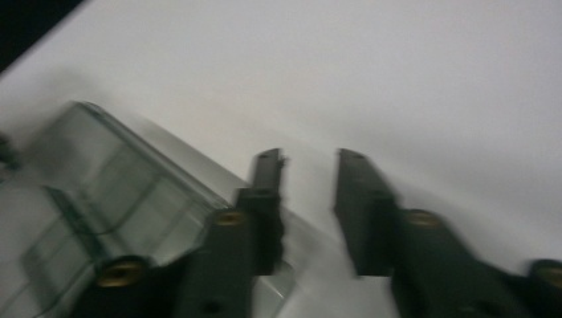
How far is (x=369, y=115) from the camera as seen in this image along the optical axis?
168 mm

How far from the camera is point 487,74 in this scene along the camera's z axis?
0.155 m

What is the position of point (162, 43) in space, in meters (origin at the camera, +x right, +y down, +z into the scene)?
(-0.120, -0.118, 0.292)

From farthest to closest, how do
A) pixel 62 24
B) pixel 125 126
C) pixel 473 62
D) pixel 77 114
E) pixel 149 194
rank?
pixel 62 24, pixel 77 114, pixel 125 126, pixel 149 194, pixel 473 62

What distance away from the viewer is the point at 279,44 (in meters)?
0.227

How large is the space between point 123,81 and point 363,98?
23.3 cm

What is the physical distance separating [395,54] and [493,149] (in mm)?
83

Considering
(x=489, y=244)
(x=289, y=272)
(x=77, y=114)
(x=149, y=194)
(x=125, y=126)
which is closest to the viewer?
(x=489, y=244)

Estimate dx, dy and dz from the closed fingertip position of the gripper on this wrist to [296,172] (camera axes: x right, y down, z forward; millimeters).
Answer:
(0, 2, 53)

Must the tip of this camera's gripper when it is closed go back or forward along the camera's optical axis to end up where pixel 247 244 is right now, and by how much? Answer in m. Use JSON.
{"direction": "back", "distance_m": 0.049}

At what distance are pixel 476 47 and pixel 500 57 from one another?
1.4 centimetres

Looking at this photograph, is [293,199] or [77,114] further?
[77,114]

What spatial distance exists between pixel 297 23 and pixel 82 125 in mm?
216

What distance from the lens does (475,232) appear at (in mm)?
122

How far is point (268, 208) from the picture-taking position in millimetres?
78

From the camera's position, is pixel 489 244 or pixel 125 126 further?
pixel 125 126

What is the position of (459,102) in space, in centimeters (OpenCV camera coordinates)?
(9.5, -3.0, 15.2)

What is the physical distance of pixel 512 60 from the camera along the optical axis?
6.07 inches

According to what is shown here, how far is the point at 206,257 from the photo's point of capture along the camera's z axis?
60 mm

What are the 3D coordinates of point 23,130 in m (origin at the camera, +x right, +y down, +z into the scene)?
(-0.272, -0.030, 0.302)

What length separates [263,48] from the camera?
0.232 m

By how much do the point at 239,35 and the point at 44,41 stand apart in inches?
13.42

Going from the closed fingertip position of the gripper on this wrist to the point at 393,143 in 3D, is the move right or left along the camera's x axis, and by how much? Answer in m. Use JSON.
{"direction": "right", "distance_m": 0.051}

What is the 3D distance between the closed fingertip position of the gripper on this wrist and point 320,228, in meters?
0.045

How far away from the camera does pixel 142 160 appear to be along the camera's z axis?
0.702 feet

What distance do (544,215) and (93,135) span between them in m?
0.308

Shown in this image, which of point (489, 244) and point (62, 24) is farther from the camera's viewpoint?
point (62, 24)
